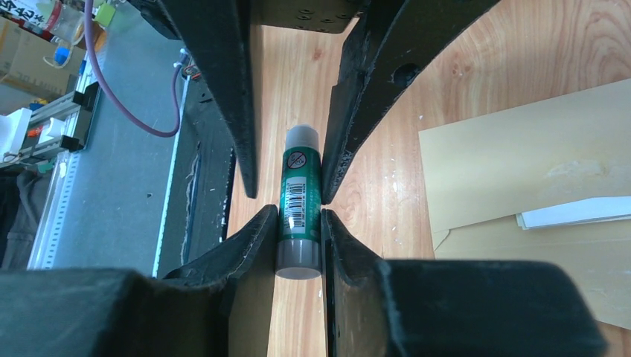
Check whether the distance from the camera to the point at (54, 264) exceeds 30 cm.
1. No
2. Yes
2. Yes
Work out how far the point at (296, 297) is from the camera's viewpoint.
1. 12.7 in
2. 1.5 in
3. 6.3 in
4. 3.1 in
1. 12.7 in
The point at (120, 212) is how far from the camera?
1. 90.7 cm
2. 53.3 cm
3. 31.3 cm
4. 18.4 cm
2. 53.3 cm
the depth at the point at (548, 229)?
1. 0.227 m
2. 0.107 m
1. 0.227 m
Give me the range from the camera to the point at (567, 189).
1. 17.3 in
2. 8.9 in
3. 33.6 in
2. 8.9 in
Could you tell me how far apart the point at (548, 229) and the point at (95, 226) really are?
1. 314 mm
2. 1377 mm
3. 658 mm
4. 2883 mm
3. 658 mm
